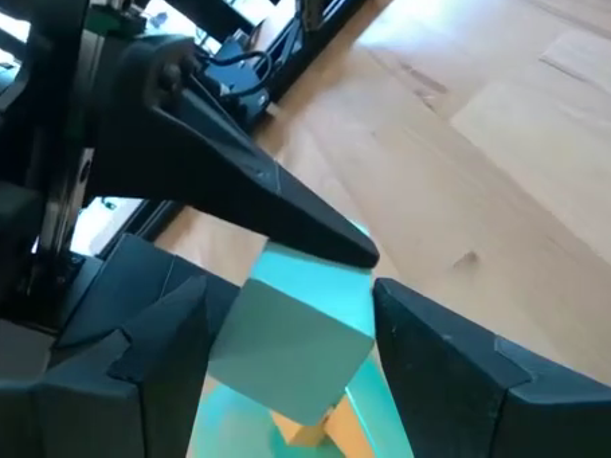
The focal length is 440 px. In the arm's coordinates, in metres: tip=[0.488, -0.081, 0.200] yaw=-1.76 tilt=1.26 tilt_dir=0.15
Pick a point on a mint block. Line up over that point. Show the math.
Mint block: pixel (290, 337)
Spot straight below the gripper: (295, 296)
Gap right in the picture ≈ -0.001 m
Gap up in the picture ≈ -0.012 m
Picture right, in the arm's axes = (cos(yaw), sin(yaw)) = (cos(-1.76), sin(-1.76)) = (-0.188, -0.982)
Picture up, in the arm's axes = (-sin(yaw), cos(yaw)) = (0.982, -0.188)
Move = gap right * picture right + gap up * picture up = -0.001 * (-0.188, -0.982) + (-0.012) * (0.982, -0.188) = (-0.012, 0.003) m
New position = tip + move = (0.488, -0.081) + (-0.012, 0.003) = (0.476, -0.078) m
Distance to move = sqrt((-0.012)^2 + 0.003^2) = 0.012 m
Lined up before moving (within 0.02 m)? 0.012 < 0.02, so yes
